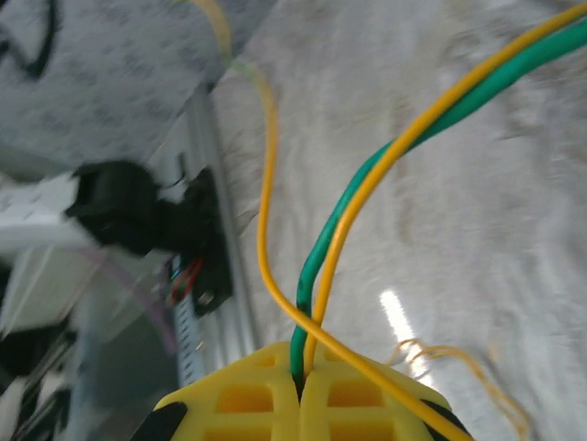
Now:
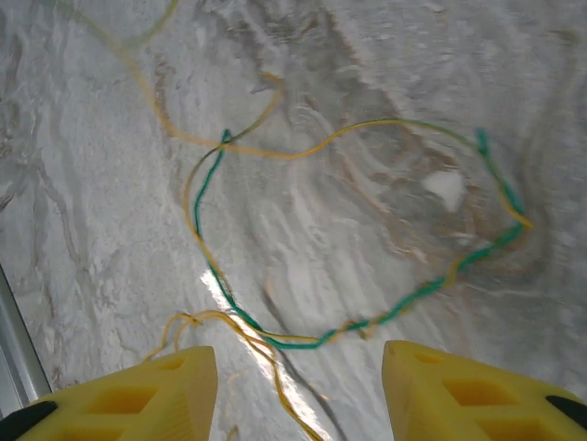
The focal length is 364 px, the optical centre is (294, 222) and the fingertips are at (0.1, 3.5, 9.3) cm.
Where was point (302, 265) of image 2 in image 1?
[539, 335]
